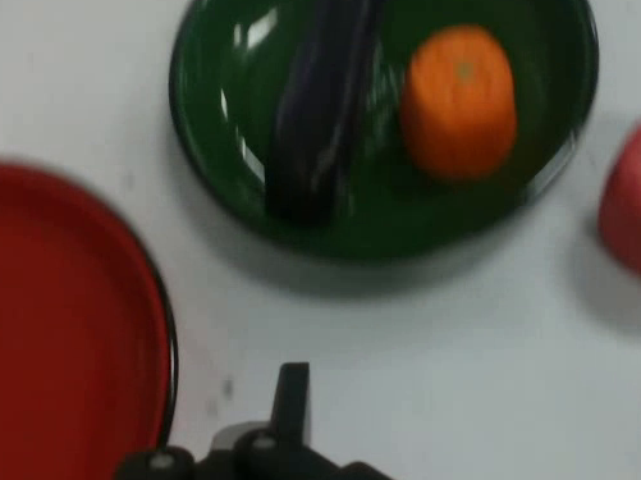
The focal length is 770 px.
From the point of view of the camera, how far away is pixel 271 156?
375 mm

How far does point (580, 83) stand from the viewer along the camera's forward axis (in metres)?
0.382

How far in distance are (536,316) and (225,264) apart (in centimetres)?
15.8

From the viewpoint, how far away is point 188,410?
14.81 inches

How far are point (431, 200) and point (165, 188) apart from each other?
14.4 cm

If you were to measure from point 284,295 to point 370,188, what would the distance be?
0.233ft

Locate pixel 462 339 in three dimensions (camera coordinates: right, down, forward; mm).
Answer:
(68, 48, 369)

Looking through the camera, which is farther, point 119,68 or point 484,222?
point 119,68

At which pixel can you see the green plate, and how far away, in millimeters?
(224,81), 429 millimeters

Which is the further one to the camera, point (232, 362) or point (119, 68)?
point (119, 68)

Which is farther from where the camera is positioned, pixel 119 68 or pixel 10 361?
pixel 119 68

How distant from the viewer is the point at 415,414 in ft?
1.179

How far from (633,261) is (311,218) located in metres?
0.153

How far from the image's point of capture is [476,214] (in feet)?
1.217

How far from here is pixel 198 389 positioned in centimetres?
37.9

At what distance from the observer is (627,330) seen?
1.177 ft

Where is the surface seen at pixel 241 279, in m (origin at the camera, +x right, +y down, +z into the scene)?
(-0.041, 0.020, 0.397)

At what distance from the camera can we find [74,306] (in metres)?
0.402
